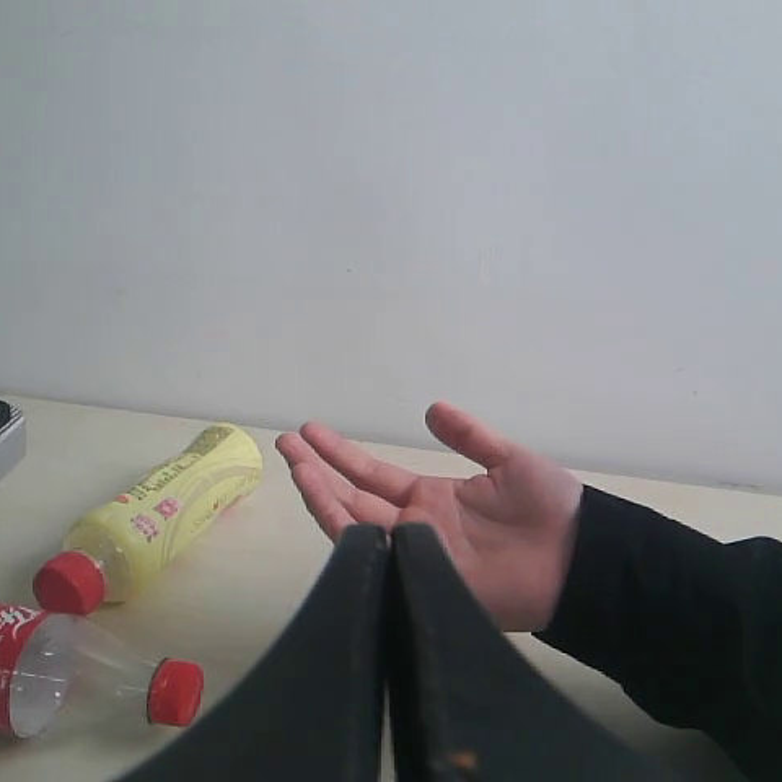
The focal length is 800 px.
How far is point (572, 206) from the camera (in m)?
0.650
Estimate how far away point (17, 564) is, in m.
0.570
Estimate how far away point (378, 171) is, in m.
0.671
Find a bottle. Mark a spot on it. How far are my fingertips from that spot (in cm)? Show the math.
Where the fingertips would meet: at (380, 573), depth ≈ 12.0 cm
Bottle: at (123, 541), depth ≈ 51.6 cm
Ahead = object depth - fingertip depth = 51.6 - 12.0 = 39.6 cm
Right of the fingertips ≈ -16.6 cm
Down from the fingertips ≈ 8.4 cm
Total distance = sqrt(ahead^2 + right^2 + down^2) = sqrt(39.6^2 + (-16.6)^2 + 8.4^2) = 43.8 cm
